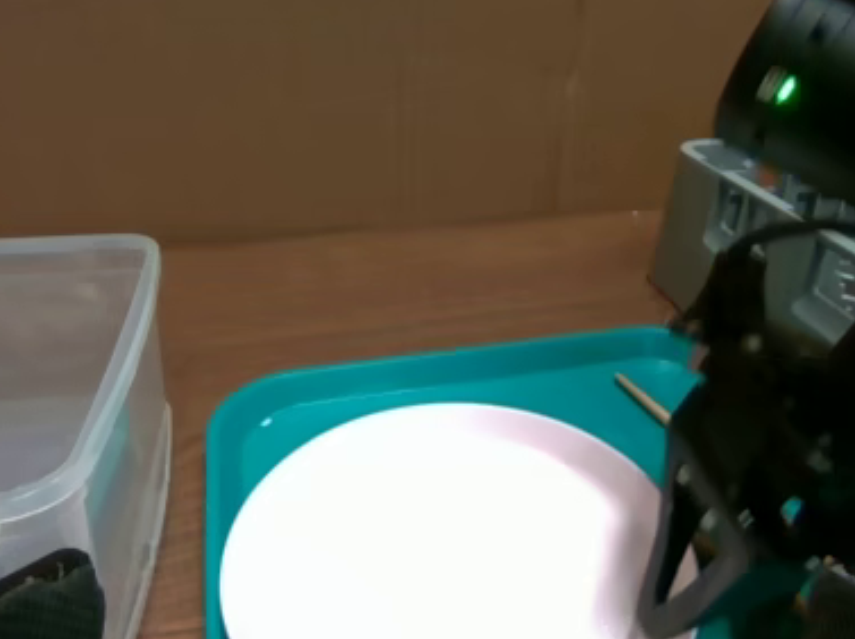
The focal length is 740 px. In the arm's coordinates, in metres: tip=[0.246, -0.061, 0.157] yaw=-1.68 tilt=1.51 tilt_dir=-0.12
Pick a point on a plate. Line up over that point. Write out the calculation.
Plate: pixel (443, 533)
Going straight down, the gripper lands: below the picture
Offset right in the picture ≈ 0.002 m
Offset up in the picture ≈ 0.170 m
Picture right, in the arm's axes = (cos(yaw), sin(yaw)) = (cos(-1.68), sin(-1.68)) = (-0.109, -0.994)
Picture up, in the arm's axes = (-sin(yaw), cos(yaw)) = (0.994, -0.109)
Move = offset right × picture right + offset up × picture up = 0.002 × (-0.109, -0.994) + 0.170 × (0.994, -0.109) = (0.169, -0.021) m
New position = tip + move = (0.246, -0.061) + (0.169, -0.021) = (0.415, -0.082) m
Distance to move = √(0.169² + (-0.021)²) = 0.170 m
Lined up to begin with (within 0.02 m)? 0.170 ≥ 0.02, so no
